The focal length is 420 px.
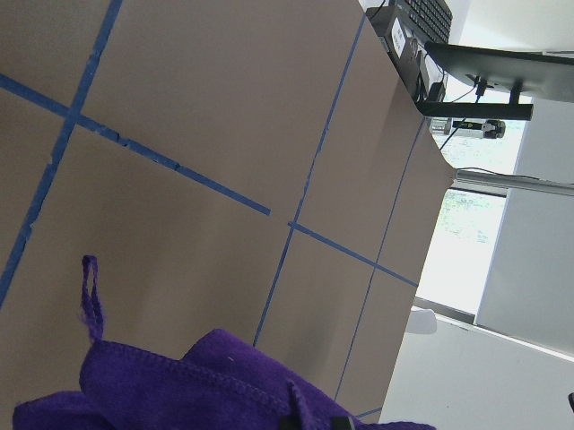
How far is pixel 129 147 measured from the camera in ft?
1.39

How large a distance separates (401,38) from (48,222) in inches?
34.24

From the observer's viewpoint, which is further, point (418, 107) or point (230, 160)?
point (418, 107)

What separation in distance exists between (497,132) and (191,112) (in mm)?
1114

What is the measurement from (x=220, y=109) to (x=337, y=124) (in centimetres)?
29.0

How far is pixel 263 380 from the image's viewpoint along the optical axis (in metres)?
0.20

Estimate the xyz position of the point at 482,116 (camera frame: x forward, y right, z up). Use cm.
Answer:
(109.1, 50.9, 26.6)

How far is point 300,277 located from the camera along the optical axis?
0.75 metres

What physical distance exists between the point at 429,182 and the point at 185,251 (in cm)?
91.2

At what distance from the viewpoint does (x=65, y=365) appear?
414 mm

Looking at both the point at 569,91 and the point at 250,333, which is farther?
the point at 569,91

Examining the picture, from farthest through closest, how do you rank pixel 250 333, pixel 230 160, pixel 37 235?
pixel 250 333 > pixel 230 160 > pixel 37 235

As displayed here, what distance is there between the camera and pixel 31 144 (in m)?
0.35

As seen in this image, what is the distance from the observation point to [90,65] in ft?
1.23

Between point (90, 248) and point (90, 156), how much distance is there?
91 millimetres

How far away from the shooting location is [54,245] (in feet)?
1.25

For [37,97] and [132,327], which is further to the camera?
[132,327]

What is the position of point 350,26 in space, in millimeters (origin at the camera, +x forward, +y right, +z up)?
(713, 107, 327)

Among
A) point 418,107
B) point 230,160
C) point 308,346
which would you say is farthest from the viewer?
point 418,107

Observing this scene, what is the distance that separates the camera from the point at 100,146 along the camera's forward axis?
0.40m

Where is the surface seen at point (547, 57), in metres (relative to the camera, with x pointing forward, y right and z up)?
(0.789, 0.495, 0.304)

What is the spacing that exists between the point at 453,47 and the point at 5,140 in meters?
0.84

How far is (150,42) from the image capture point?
16.50 inches
